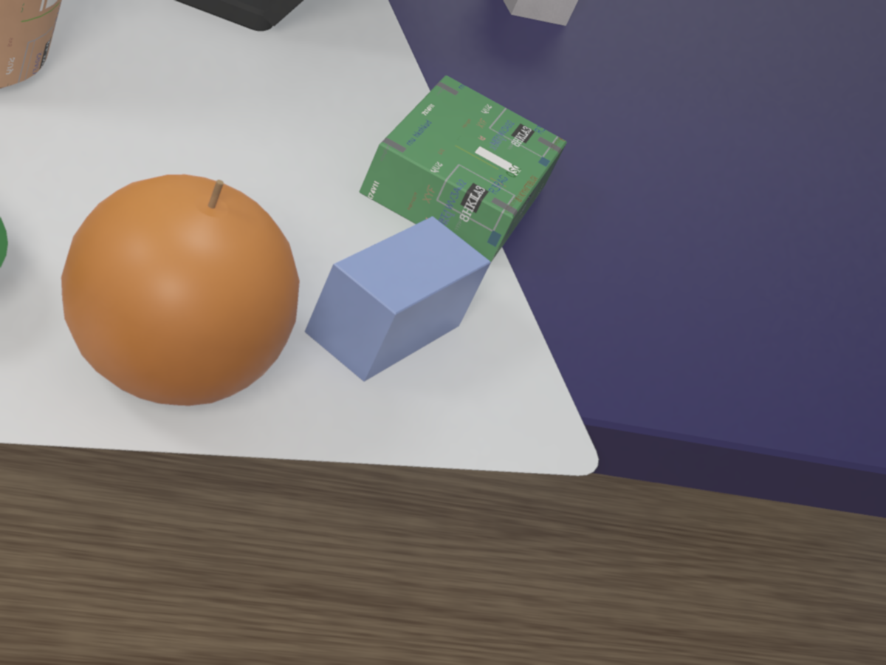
Operator: What is the distance between the camera and the box seen at (463, 165)?
Robot: approx. 0.687 m
Operator: Give an estimate of the distance between the box seen at (463, 165) and the block seen at (396, 297).
Robot: approx. 0.124 m
Operator: Report the depth value at the block seen at (396, 297).
Robot: approx. 0.582 m
Operator: Need the block seen at (396, 297)'s length.
Robot: approx. 0.075 m
